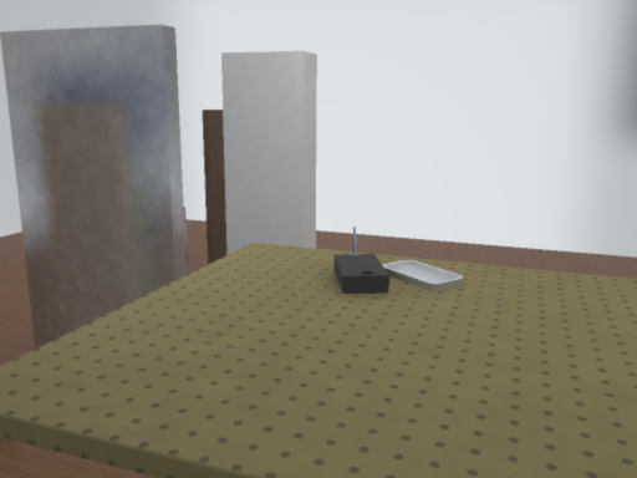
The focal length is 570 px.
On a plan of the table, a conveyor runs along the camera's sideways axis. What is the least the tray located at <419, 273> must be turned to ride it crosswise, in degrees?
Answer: 34
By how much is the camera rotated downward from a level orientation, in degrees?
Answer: 13
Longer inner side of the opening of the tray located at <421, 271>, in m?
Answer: 0.149
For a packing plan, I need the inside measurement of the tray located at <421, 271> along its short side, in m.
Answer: 0.079
